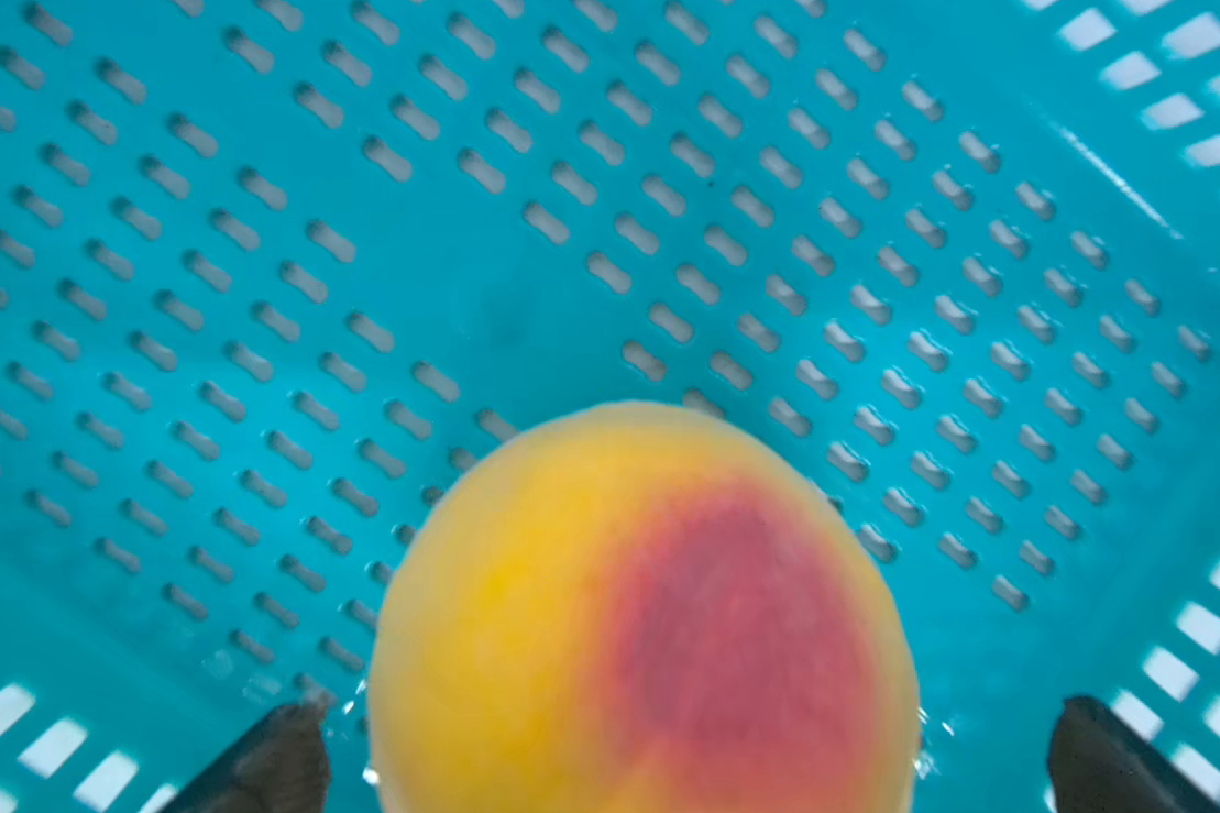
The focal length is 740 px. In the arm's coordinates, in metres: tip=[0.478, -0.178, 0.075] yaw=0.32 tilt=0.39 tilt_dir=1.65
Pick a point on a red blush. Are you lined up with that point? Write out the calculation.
Red blush: at (640, 679)
Spot straight below the gripper: (670, 732)
Offset right in the picture ≈ -0.005 m
Offset up in the picture ≈ 0.013 m
Picture right, in the arm's axes = (cos(yaw), sin(yaw)) = (cos(0.32), sin(0.32)) = (0.949, 0.315)
Picture up, in the arm's axes = (-sin(yaw), cos(yaw)) = (-0.315, 0.949)
Move = offset right × picture right + offset up × picture up = -0.005 × (0.949, 0.315) + 0.013 × (-0.315, 0.949) = (-0.009, 0.011) m
Target = tip + move = (0.478, -0.178) + (-0.009, 0.011) = (0.469, -0.167) m
Length of the move = √((-0.009)² + 0.011²) = 0.014 m
Lined up (within 0.02 m)? 0.014 < 0.02, so yes
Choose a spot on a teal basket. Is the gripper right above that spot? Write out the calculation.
Teal basket: at (377, 108)
Spot straight below the gripper: (670, 732)
Offset right in the picture ≈ -0.049 m
Offset up in the picture ≈ 0.083 m
Picture right, in the arm's axes = (cos(yaw), sin(yaw)) = (cos(0.32), sin(0.32)) = (0.949, 0.315)
Picture up, in the arm's axes = (-sin(yaw), cos(yaw)) = (-0.315, 0.949)
Move = offset right × picture right + offset up × picture up = -0.049 × (0.949, 0.315) + 0.083 × (-0.315, 0.949) = (-0.073, 0.063) m
Target = tip + move = (0.478, -0.178) + (-0.073, 0.063) = (0.405, -0.115) m
Length of the move = √((-0.073)² + 0.063²) = 0.096 m
Lined up (within 0.02 m)? 0.096 ≥ 0.02, so no
